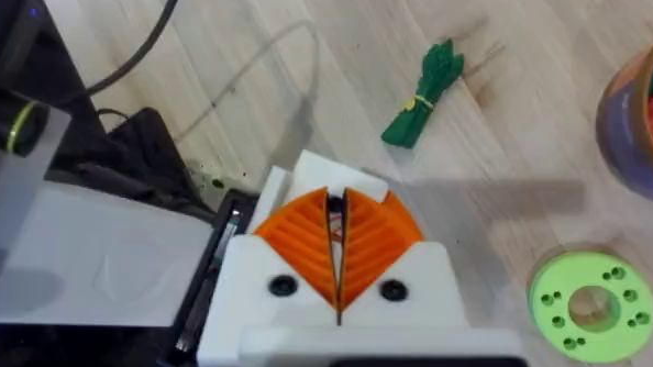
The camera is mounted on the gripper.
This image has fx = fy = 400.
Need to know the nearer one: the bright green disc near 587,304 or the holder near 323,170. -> the holder
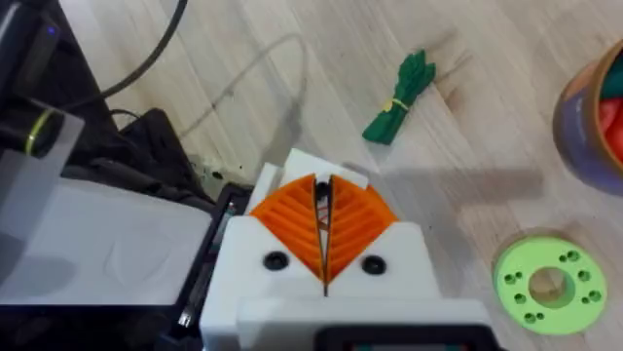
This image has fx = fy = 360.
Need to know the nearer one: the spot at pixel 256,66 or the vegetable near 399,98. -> the vegetable near 399,98
